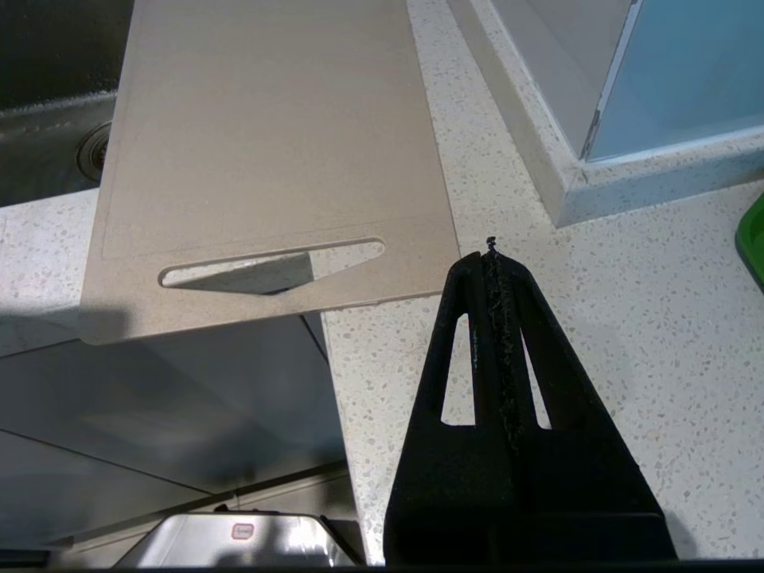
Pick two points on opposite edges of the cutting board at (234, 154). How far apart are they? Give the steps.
Actual span: about 26.7 cm
Edge pixels: (103, 174), (432, 125)
Span in pixels = sqrt((432 - 103)^2 + (174 - 125)^2) = 333 px
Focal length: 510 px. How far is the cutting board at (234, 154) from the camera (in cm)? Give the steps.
Depth = focal length * actual span / span in pixels = 510 * 26.7 / 333 = 40.9 cm
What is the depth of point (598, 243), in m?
0.356
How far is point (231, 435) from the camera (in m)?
0.636
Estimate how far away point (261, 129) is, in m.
0.425
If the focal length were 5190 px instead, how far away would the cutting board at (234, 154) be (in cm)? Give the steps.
Depth = focal length * actual span / span in pixels = 5190 * 26.7 / 333 = 416.1 cm
